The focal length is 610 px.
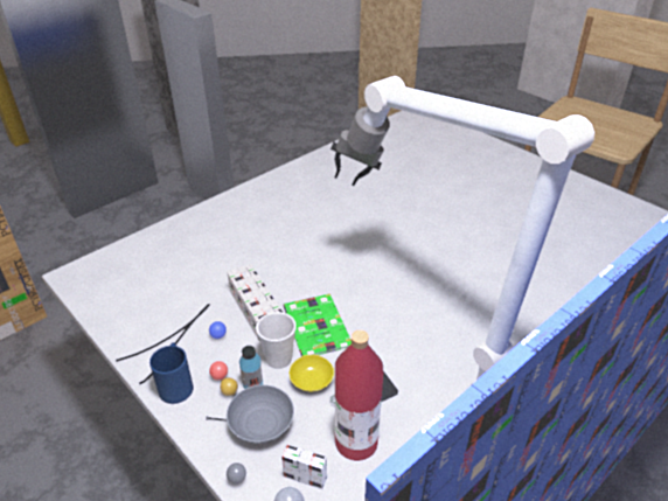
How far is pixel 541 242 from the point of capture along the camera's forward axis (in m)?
0.98

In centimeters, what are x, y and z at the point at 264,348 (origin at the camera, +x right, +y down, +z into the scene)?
(-15.3, 21.7, 133.5)

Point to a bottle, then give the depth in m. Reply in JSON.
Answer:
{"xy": [250, 367], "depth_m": 1.278}

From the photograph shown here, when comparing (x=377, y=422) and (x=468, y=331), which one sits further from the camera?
(x=468, y=331)

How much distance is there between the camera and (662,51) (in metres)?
2.46

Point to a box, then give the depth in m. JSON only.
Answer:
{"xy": [251, 294], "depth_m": 1.463}

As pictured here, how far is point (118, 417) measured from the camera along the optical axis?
1.99 m

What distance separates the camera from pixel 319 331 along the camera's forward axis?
1451 millimetres

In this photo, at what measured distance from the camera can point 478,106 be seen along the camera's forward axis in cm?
97.7

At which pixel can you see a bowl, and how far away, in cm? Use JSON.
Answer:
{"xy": [259, 413], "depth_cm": 127.6}

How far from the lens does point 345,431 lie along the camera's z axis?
114.5 cm

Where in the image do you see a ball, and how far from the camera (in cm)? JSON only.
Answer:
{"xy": [236, 473], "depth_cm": 113.4}

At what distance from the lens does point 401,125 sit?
228.0 centimetres

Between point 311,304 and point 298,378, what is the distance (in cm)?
23.3

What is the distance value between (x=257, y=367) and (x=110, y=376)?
3.493ft

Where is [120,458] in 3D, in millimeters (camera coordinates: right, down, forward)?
(-664, 648, 1875)

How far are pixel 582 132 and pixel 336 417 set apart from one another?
0.66 metres

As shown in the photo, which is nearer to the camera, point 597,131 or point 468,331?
point 468,331

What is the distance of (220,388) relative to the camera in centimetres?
130.3

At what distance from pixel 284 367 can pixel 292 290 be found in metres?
0.26
